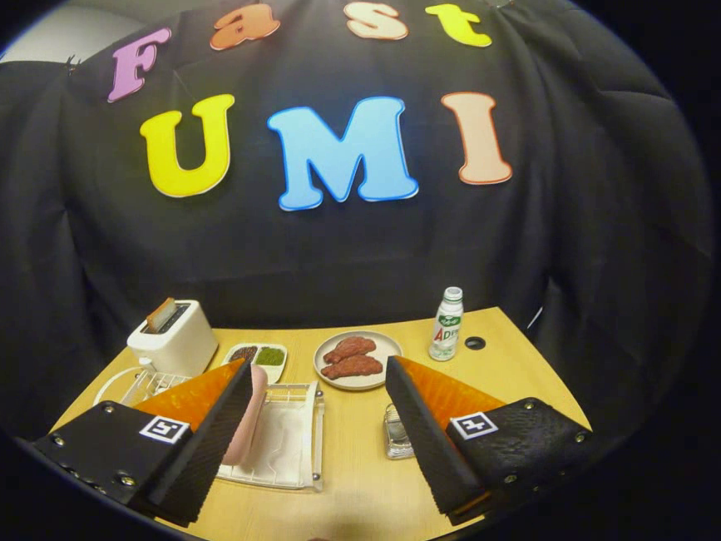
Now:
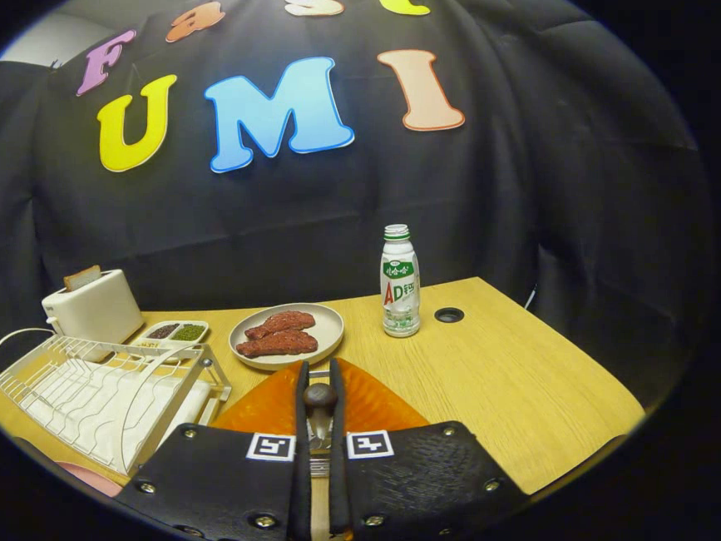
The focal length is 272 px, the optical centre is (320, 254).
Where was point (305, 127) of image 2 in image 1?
[374, 175]
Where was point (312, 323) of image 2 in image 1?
[374, 347]
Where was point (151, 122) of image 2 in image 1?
[210, 148]
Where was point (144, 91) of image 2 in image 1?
[196, 110]
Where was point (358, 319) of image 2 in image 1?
[409, 344]
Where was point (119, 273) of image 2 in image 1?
[196, 305]
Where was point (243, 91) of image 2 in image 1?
[311, 126]
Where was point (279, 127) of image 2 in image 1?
[349, 172]
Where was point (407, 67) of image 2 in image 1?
[469, 113]
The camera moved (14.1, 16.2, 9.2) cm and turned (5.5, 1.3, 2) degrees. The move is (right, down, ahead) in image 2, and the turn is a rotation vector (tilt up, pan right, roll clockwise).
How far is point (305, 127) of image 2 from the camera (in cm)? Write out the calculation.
Same point in image 1: (374, 175)
Lens distortion: too large to triangulate
Estimated depth ≈ 55.6 cm
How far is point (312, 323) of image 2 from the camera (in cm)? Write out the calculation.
Same point in image 1: (374, 347)
Lens distortion: too large to triangulate
Estimated depth ≈ 49.2 cm
